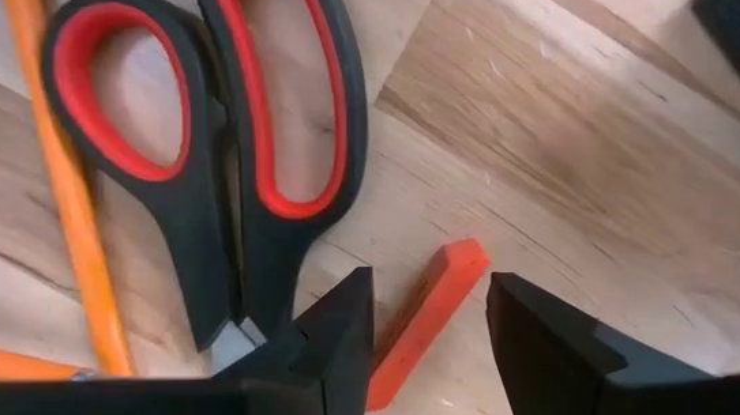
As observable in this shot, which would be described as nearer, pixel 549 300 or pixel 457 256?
pixel 549 300

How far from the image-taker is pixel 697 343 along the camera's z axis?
112 mm

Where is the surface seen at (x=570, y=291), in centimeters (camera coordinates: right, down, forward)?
(5.3, 2.2, 11.3)

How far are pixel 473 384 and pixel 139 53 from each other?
12.3 centimetres

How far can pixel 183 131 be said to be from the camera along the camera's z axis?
0.11 m

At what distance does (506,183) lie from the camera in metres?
0.11

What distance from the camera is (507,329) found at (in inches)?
3.43

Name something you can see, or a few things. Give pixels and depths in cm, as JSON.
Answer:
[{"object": "orange pencil", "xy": [60, 166], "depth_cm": 11.5}, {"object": "red-handled scissors", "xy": [222, 139], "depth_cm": 11.1}, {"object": "small red-orange stick", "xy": [425, 317], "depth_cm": 11.2}]

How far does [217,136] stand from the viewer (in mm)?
109

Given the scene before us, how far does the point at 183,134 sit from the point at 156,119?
13 millimetres

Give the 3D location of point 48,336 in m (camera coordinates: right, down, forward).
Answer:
(-0.090, 0.036, 0.128)

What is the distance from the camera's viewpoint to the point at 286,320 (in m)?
0.12

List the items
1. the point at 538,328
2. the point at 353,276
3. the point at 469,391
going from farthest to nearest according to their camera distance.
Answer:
the point at 469,391 → the point at 353,276 → the point at 538,328

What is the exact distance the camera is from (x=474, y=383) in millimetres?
120

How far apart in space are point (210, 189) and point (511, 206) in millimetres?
75

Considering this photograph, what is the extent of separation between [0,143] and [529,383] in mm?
140

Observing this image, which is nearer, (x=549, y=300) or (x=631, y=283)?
(x=549, y=300)

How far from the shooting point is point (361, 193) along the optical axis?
0.373 feet
